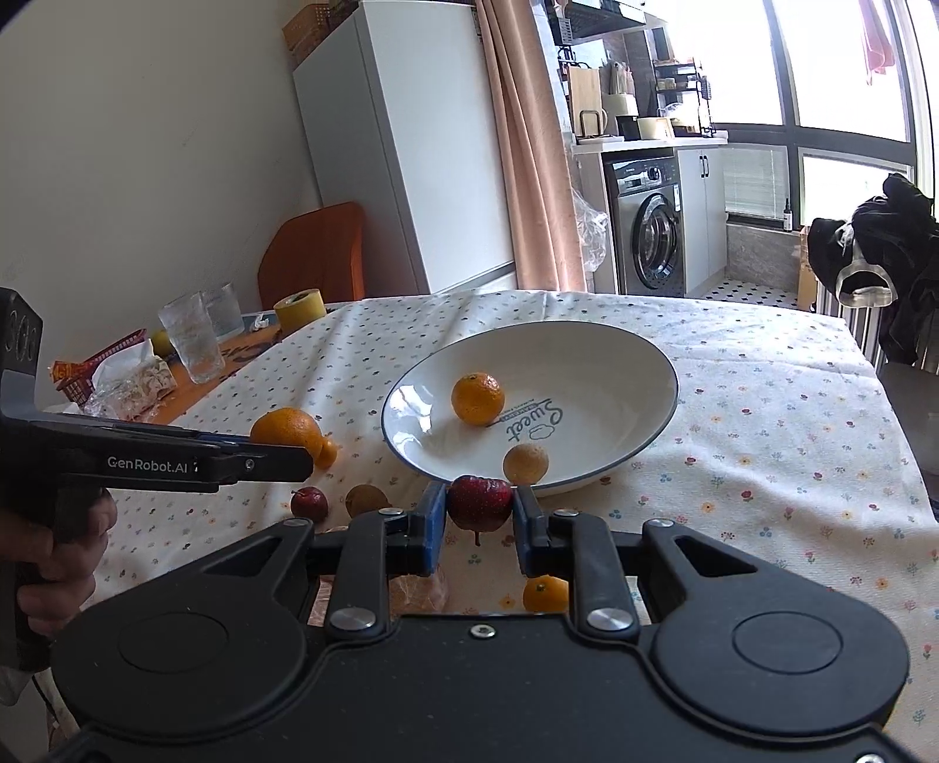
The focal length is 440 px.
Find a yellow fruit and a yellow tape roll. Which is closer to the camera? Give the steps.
Yellow fruit: pixel (477, 398), depth ≈ 31.7 cm
Yellow tape roll: pixel (301, 308), depth ≈ 62.8 cm
Comparison: 31.7 < 62.8
Answer: yellow fruit
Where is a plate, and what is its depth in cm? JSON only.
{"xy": [591, 393], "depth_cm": 32.9}
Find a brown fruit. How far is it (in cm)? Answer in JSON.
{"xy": [363, 499], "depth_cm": 25.7}
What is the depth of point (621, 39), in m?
2.063
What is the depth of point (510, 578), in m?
0.213
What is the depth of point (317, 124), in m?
1.164
